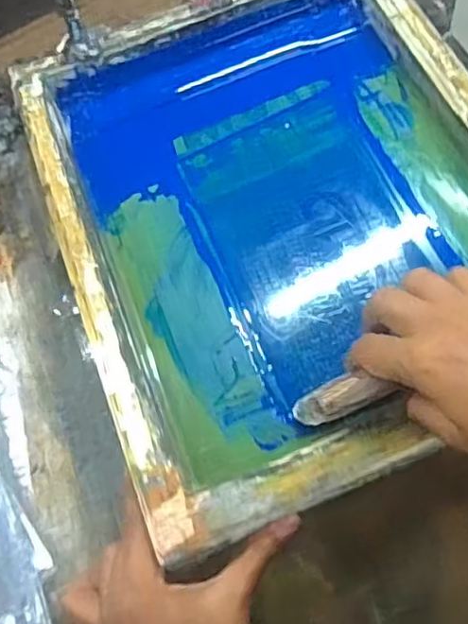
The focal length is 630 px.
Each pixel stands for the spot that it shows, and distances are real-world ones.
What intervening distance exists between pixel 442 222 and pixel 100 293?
268 mm

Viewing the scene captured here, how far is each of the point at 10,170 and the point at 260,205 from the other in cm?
23.9

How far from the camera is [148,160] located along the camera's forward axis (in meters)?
0.573

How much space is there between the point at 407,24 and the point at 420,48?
3.1 centimetres

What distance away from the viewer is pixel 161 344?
19.23 inches

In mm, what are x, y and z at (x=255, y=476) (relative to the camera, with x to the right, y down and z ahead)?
(14, 103, 392)

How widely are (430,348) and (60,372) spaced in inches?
12.27

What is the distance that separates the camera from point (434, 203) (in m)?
0.500

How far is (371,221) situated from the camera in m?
0.504

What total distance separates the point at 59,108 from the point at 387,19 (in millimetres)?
300

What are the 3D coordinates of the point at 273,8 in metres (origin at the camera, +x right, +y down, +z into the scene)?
(0.038, -0.276, 0.588)

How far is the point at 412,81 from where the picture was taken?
0.549 metres

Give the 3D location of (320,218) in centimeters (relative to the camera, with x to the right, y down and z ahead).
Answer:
(7.1, -7.5, 51.6)

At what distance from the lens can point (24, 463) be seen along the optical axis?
1.620 ft

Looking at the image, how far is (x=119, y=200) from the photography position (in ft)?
1.820

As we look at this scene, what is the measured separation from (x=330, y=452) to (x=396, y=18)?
37.9cm

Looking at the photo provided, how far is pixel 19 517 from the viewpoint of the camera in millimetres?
466

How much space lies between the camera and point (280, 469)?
0.391 meters
